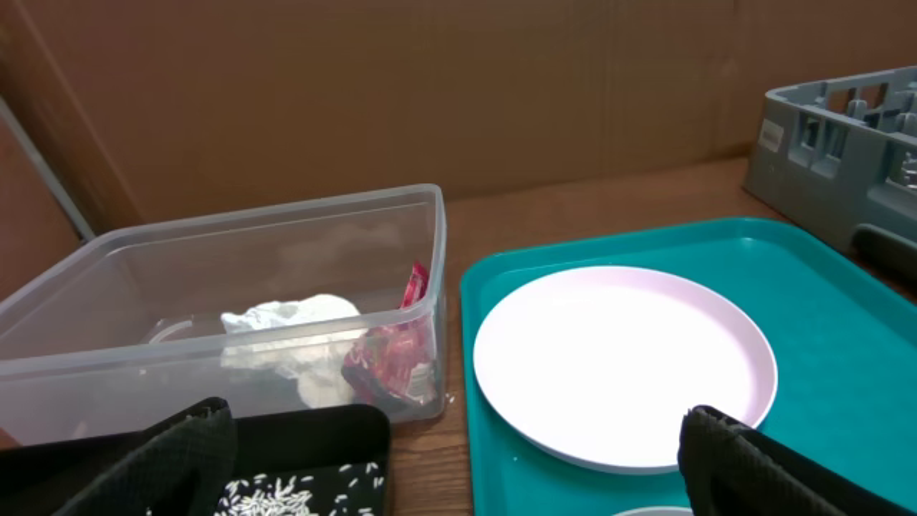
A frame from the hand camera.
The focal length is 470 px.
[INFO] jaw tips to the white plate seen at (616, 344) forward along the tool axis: 20.0 cm
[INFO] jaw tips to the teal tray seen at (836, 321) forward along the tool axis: 20.1 cm
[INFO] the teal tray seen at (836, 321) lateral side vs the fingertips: right
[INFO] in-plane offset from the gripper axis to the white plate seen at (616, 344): 11.2 cm to the right; 12.8 cm down
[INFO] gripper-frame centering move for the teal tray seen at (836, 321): 26.4 cm to the right; 10.9 cm down
